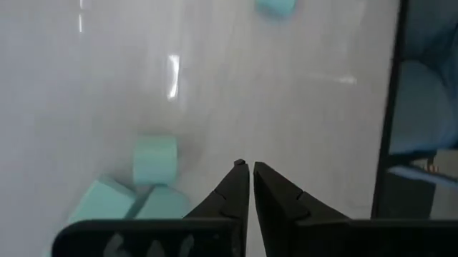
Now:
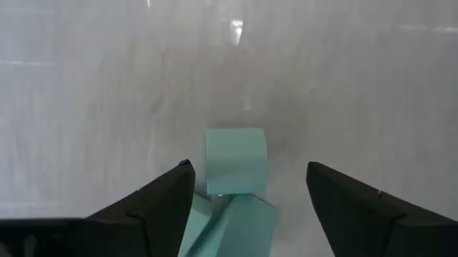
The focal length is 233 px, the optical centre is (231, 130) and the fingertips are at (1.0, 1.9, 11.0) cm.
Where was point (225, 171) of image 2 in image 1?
[147, 167]
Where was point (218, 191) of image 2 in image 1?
[142, 181]
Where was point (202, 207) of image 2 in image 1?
[129, 193]
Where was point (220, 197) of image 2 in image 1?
[144, 186]
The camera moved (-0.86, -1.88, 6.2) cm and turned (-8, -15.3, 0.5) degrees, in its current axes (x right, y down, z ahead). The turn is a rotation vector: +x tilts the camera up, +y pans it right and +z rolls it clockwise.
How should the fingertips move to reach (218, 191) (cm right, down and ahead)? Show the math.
Match in image 1: (142, 181)
Lens distortion: small
With the camera's turn undone = (142, 181) rotated by (8, 15.3, -0.5) degrees = (210, 146)
Disparity in y = 146 - 191 = -45 px
Pixels from centre = 146 - 130 = 16 px
Depth = (focal length * move down - pixels from centre * move ahead) / disparity = (233 * (-1.88) - 16 * 6.2) / (-45) = (-438.04 - 99.2) / (-45) = -537.24 / (-45) = 11.9 cm
Right of the camera = (x - centre x) * depth / focal length = (218 - 231) * 11.9 / 233 = -0.7 cm
Down from the camera = (y - centre y) * depth / focal length = (191 - 130) * 11.9 / 233 = 3.1 cm
Offset = (right, down, depth) - fingertips = (-0.7, 3.1, 11.9) - (1.0, 1.9, 11.0) = (-1.7, 1.2, 0.9) cm
Is that point where the fingertips would close? maybe
